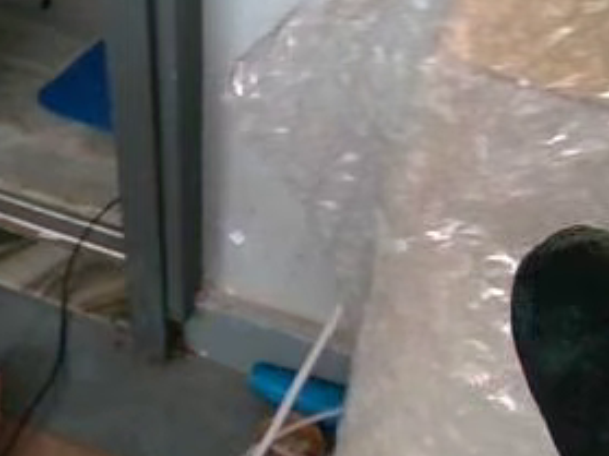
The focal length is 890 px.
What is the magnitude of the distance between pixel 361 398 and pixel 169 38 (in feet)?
2.13

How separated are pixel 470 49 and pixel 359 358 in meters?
0.10

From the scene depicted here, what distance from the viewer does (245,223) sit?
3.221 feet

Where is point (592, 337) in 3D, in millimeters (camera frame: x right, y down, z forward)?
(27, 10, 89)

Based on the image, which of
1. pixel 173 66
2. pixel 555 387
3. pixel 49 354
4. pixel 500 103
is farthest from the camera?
pixel 49 354

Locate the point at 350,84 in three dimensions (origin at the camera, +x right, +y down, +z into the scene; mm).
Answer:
(9, -29, 185)

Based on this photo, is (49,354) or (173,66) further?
(49,354)

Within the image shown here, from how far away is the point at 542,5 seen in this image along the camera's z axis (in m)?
0.15

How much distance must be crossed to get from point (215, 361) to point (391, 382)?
88.2 cm

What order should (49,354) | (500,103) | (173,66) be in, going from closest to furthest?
(500,103) < (173,66) < (49,354)

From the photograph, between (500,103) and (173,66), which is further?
(173,66)

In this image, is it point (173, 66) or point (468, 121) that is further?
point (173, 66)

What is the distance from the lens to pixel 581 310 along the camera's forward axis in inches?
3.62

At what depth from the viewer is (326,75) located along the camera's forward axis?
0.615 ft

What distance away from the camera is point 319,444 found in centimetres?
99.2

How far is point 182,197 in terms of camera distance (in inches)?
37.00

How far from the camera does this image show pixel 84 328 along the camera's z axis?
109.8 cm

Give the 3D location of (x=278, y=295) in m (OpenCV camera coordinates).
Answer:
(-0.032, 0.078, 1.029)

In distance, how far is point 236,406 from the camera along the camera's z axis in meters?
1.03

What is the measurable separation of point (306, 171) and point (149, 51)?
2.157 feet

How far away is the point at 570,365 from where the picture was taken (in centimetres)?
9.3
